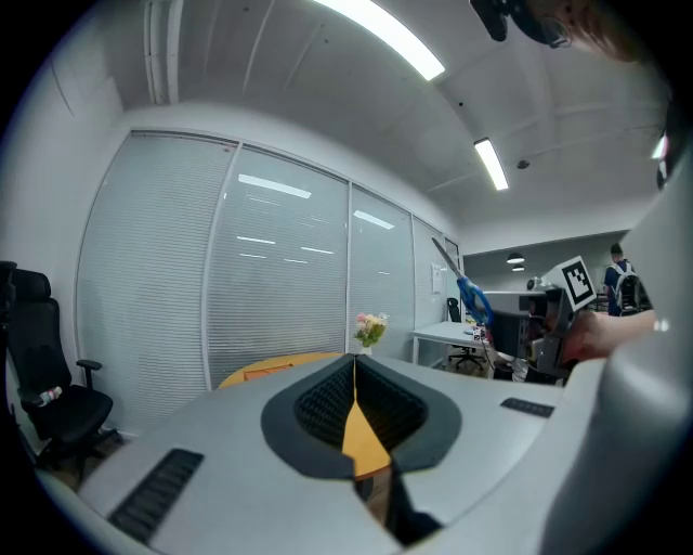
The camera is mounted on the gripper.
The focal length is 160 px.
depth of the point at x=445, y=247
Measure in meters. Tell me briefly.
2.86 m or so.
Quick check: how far is the point at x=479, y=236 from the point at x=234, y=166? Measure in meters. Tell me briefly.
Around 4.36 m.
how far away is the point at x=263, y=281 from the point at x=419, y=168
Measure in meters. Tell me briefly.
About 3.12 m apart.
